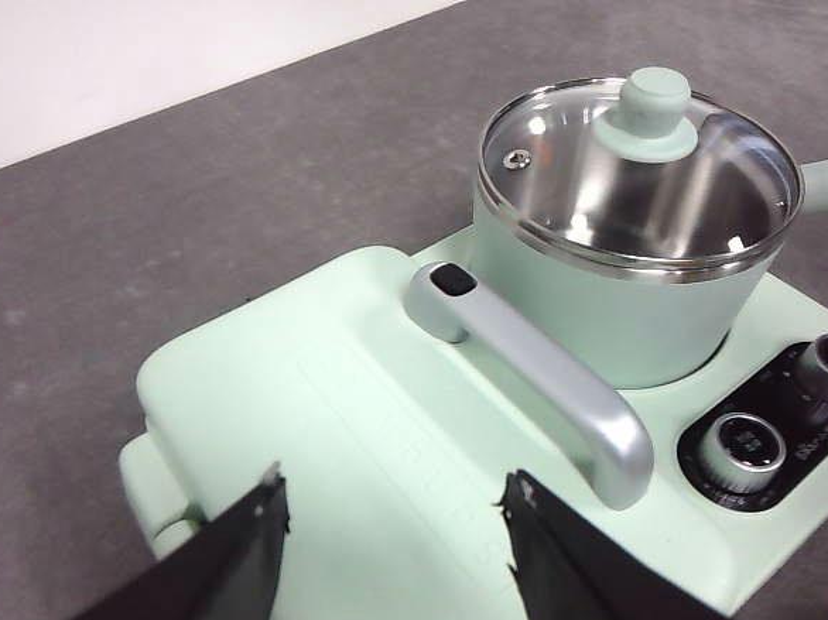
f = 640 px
Prompt: What left-right and up-down translation of the end effector aligns it with the lid at pixel (x=661, y=168), leaving depth alone?
Options: right: 12.7 centimetres and down: 3.9 centimetres | left: 12.7 centimetres and up: 3.9 centimetres | left: 12.7 centimetres and down: 3.9 centimetres | right: 12.7 centimetres and up: 3.9 centimetres
Response: right: 12.7 centimetres and up: 3.9 centimetres

Prompt: How far to go forward till I'm level with the lid at pixel (x=661, y=168)?
Options: 21.8 centimetres | 40.0 centimetres
Response: 21.8 centimetres

Prompt: What is the remaining forward travel for the fingers to reach the knob at pixel (x=743, y=451)?
Options: 15.5 centimetres | 8.4 centimetres
Response: 15.5 centimetres

Prompt: The knob at pixel (x=743, y=451) - right of the hand or not?
Options: No | Yes
Response: Yes

